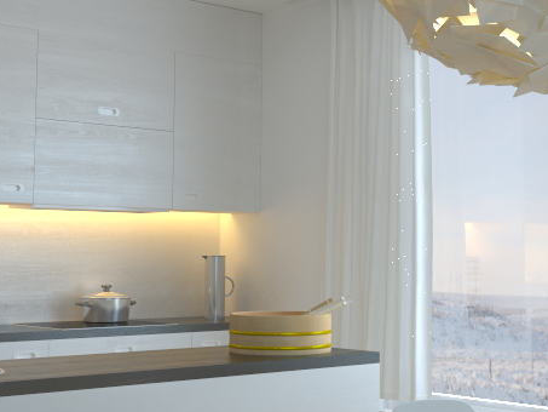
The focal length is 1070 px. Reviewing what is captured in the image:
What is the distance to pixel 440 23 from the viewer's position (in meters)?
1.82

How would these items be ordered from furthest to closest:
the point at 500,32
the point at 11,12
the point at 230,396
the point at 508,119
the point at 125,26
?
the point at 125,26
the point at 11,12
the point at 508,119
the point at 230,396
the point at 500,32

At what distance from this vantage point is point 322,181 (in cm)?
575

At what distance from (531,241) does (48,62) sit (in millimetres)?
2495

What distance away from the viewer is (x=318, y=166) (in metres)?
5.78

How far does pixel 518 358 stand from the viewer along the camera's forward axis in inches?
189

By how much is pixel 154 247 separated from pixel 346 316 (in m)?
1.32

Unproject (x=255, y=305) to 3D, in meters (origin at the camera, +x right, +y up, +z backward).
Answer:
(-0.10, -0.57, -6.15)

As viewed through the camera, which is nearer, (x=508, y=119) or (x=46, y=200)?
(x=508, y=119)

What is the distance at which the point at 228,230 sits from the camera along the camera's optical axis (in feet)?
20.9

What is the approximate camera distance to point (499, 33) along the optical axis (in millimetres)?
1736

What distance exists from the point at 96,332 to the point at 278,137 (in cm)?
156

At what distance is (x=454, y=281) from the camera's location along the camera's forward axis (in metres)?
5.12

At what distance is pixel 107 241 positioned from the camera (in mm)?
5962

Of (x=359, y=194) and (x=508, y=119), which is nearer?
(x=508, y=119)

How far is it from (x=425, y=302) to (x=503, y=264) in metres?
0.43

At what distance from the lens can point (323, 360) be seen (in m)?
3.75

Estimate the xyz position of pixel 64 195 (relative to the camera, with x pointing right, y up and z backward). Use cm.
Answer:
(-103, 5, -537)

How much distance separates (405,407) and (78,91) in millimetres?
3044

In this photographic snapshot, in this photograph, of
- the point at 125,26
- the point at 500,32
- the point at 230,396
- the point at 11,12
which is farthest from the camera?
the point at 125,26

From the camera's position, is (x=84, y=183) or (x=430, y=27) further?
(x=84, y=183)

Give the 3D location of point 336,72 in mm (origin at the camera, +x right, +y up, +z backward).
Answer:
(332, 705, -5610)

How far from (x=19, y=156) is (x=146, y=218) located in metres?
1.08
